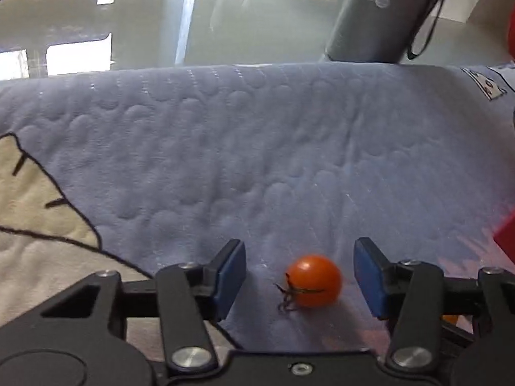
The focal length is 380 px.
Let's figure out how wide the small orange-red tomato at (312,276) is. That'd be about 24 mm.
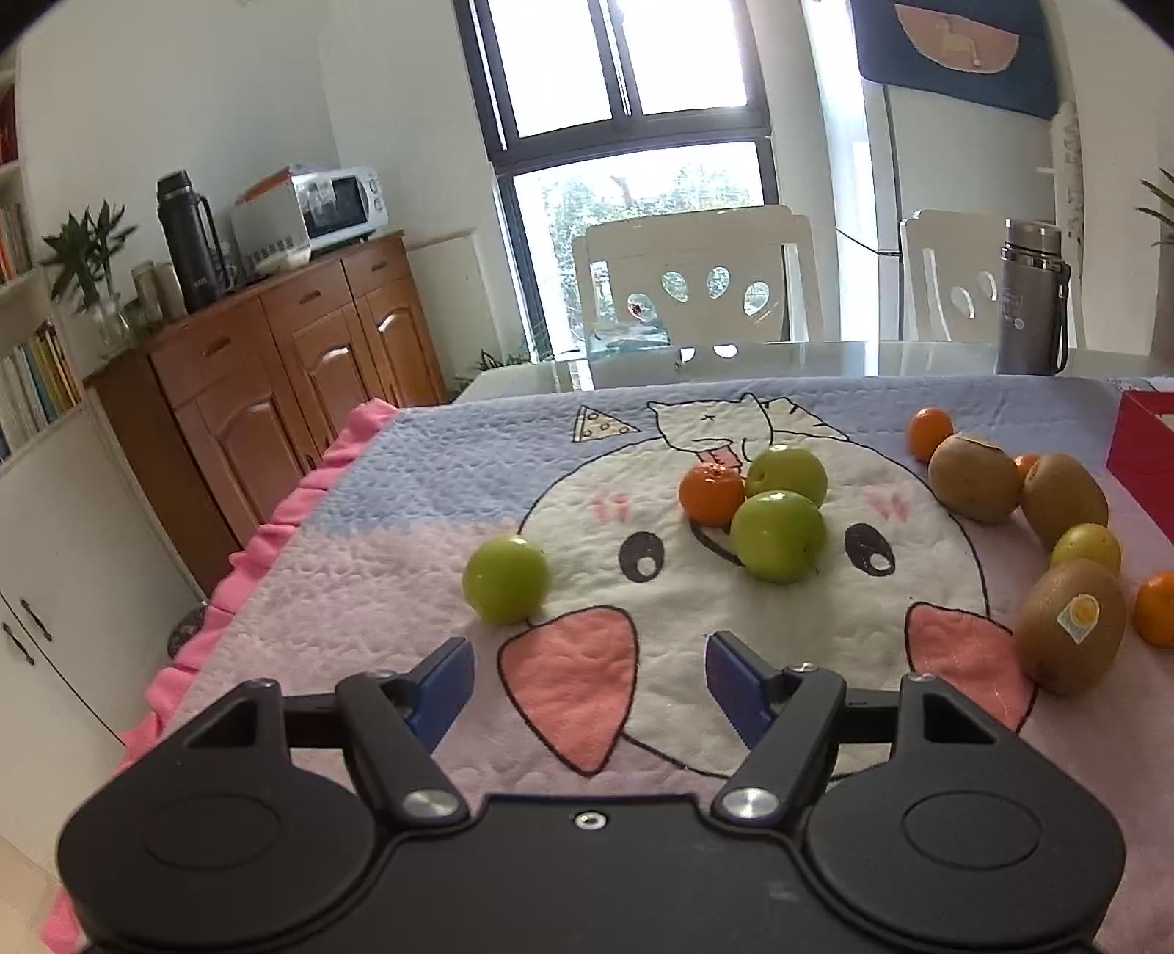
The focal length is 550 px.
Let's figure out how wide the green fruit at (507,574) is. That'd be about 44 mm.
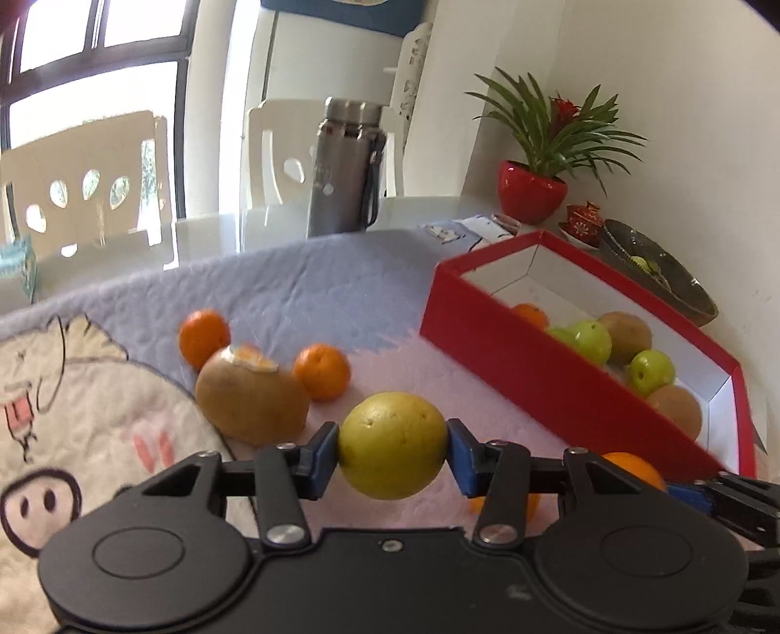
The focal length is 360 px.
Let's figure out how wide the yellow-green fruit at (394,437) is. That'd be about 38 mm.
